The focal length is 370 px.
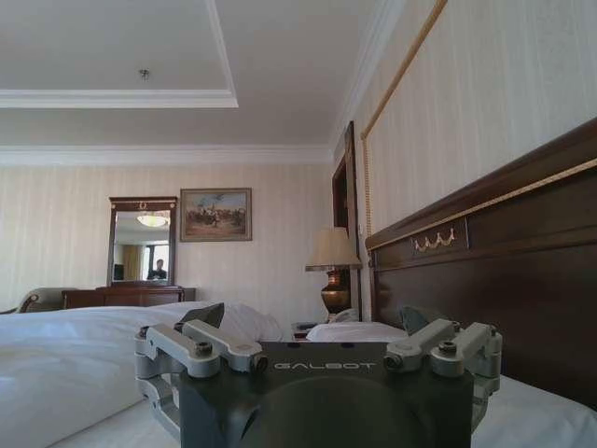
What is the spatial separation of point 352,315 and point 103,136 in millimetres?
3191

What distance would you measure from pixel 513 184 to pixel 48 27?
2893mm

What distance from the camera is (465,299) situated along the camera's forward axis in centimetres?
116.3

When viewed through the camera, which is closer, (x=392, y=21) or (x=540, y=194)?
(x=540, y=194)

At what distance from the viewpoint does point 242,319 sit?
5.659ft

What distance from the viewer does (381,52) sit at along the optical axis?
88.18 inches

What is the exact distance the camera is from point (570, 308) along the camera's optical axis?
733 mm

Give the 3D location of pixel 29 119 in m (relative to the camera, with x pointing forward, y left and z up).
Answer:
(3.386, 2.477, 1.003)

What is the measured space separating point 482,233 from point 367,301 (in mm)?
1602

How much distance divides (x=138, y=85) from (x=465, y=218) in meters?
2.955

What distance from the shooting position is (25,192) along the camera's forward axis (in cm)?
403.4

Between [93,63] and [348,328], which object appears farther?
[93,63]

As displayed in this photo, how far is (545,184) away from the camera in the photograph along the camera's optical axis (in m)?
0.786

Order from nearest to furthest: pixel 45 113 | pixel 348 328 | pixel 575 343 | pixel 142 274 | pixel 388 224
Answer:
pixel 575 343 < pixel 348 328 < pixel 388 224 < pixel 45 113 < pixel 142 274

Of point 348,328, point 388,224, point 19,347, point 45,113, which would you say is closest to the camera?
point 19,347

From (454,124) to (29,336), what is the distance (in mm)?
1467

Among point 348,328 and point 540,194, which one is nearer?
point 540,194

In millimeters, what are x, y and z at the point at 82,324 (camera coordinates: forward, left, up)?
(1067, 623, -289)

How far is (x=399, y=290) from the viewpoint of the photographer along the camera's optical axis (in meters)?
1.801

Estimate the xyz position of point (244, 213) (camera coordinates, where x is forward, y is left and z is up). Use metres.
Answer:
(4.097, 0.553, 0.146)

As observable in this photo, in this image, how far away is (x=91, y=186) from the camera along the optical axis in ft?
13.388

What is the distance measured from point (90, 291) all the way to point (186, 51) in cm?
234.6

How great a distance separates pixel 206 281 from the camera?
3968mm
